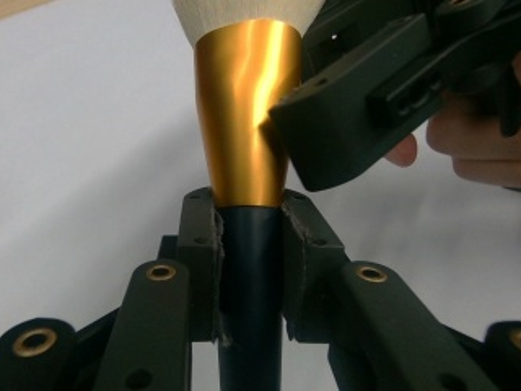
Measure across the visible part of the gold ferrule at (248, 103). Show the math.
Actual span ≈ 4.0 cm
Endpoints: (248, 21), (248, 204)
Apparent span = 204 - 21 = 183 px
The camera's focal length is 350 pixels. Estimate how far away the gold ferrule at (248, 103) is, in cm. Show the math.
Distance = focal length × actual span / apparent span = 350 × 4.0 / 183 = 7.7 cm
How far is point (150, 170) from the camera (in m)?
0.235
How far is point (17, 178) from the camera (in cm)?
22.3
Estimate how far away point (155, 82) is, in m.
0.306
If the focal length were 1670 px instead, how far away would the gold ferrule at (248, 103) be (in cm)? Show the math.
Distance = focal length × actual span / apparent span = 1670 × 4.0 / 183 = 36.5 cm
